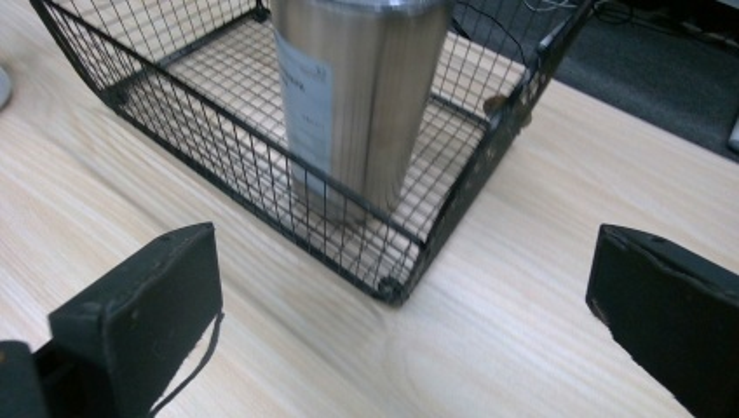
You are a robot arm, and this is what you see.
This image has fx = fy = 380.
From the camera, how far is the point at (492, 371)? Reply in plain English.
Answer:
9.7in.
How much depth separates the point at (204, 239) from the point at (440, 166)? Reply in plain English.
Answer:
The point at (440, 166) sits 10.0in further back.
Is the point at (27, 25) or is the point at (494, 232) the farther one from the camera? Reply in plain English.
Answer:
The point at (27, 25) is further.
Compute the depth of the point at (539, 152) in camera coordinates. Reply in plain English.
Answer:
About 14.0in from the camera.
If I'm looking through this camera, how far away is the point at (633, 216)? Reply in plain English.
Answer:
Approximately 12.8in.
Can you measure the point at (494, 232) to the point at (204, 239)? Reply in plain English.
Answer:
Estimated: 10.3in.
